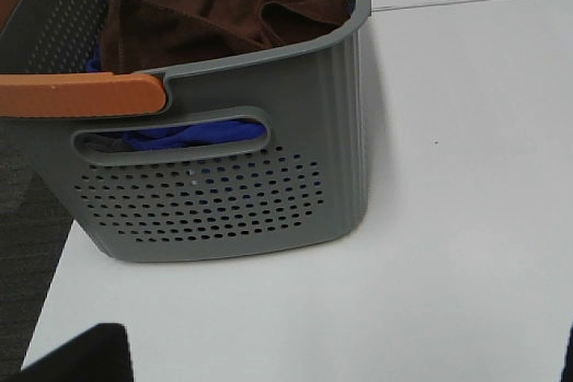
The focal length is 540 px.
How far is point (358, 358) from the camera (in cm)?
38.3
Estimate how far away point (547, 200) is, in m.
0.46
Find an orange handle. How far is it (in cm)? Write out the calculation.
Pixel: (81, 91)
Endpoints: (83, 73), (83, 117)
Apparent size = 117 − 73 = 44 px
Actual size ≈ 2.4 cm
Distance = focal length × actual size ÷ apparent size = 540 × 2.4 ÷ 44 = 29.5 cm
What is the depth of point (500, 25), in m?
0.63
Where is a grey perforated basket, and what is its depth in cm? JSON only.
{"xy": [218, 197], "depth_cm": 38.1}
